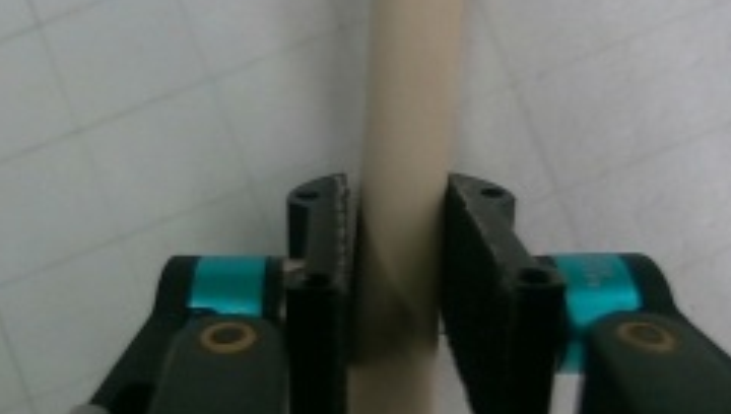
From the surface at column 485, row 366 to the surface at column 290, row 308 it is 2.4 cm.
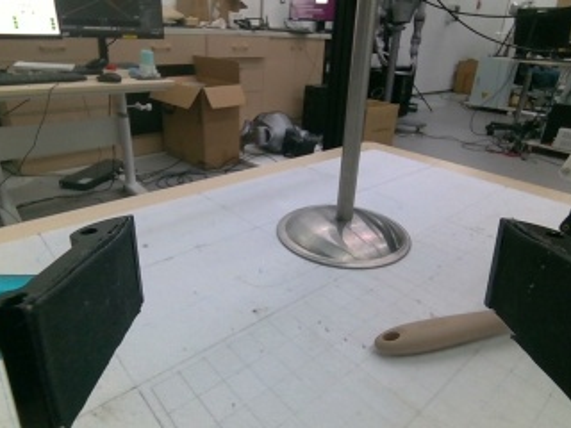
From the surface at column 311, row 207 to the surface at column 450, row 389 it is 28.0 cm.
